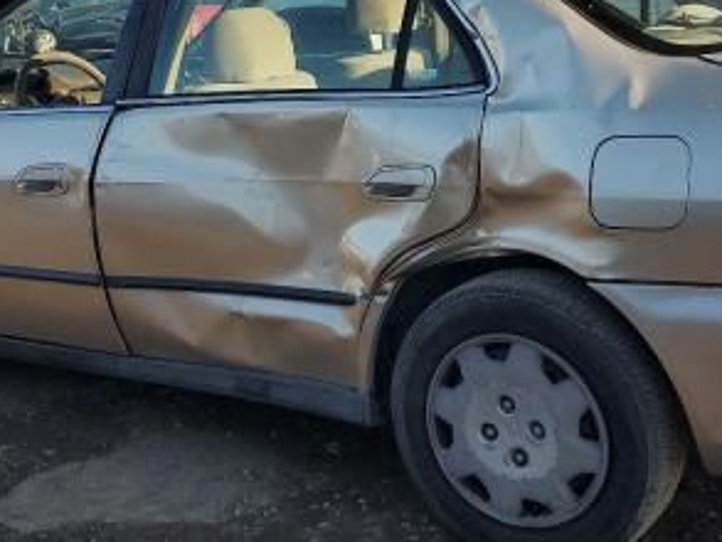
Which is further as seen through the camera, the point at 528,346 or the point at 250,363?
the point at 250,363

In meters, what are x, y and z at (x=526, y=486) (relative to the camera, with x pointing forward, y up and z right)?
(3.04, -0.51, 0.39)

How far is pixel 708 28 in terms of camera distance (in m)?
3.01

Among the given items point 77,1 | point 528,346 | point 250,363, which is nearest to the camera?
point 528,346

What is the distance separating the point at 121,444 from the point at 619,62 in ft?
6.87

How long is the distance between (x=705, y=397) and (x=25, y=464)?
7.17ft

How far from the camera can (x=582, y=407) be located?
9.53ft

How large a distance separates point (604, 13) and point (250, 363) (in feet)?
4.41

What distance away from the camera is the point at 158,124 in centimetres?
352

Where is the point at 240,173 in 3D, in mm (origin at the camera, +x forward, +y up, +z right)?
(3348, 255, -314)

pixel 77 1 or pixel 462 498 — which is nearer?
pixel 462 498

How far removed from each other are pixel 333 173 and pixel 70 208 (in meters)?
0.92

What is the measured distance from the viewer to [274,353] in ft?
11.3

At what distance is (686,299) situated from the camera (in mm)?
2686

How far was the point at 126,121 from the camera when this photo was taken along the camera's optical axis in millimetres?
3593

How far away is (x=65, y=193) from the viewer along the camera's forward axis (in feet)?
12.1

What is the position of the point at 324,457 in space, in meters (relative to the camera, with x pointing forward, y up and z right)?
(3.86, -0.55, -0.11)

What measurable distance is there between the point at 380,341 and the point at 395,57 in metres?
0.71

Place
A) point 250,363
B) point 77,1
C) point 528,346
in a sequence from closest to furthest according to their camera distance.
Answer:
1. point 528,346
2. point 250,363
3. point 77,1

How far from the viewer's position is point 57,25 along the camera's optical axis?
4.33 m

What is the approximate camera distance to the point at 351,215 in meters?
3.17

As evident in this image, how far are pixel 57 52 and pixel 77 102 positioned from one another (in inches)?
20.7
